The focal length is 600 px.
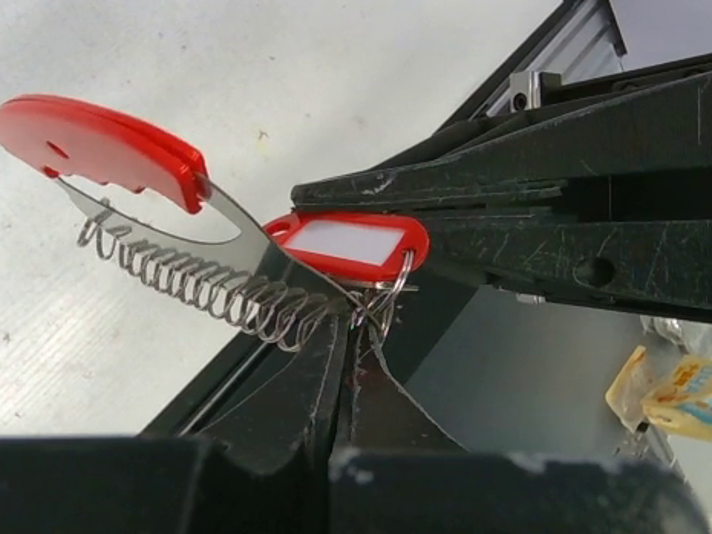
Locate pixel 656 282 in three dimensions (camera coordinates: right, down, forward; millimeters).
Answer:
(76, 4, 150)

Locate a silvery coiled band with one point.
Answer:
[204,280]

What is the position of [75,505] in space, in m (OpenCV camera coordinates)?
(-0.015, 0.013, 0.032)

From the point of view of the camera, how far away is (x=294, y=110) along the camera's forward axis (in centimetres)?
49.4

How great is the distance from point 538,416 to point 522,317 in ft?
0.423

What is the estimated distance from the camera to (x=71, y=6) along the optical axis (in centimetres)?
39.0

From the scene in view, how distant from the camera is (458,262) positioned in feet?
0.571

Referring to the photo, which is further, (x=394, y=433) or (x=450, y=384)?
(x=450, y=384)

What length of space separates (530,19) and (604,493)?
0.716m

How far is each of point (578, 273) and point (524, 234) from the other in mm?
17

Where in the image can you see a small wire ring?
(389, 293)

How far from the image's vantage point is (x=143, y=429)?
17.40 inches

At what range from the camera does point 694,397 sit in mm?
719

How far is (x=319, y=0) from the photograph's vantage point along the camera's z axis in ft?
1.636

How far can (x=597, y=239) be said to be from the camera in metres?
0.156

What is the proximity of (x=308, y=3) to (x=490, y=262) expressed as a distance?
15.65 inches

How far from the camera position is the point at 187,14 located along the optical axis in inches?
17.14

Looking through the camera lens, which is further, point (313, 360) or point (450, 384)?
point (450, 384)

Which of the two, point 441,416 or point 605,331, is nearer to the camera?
point 441,416
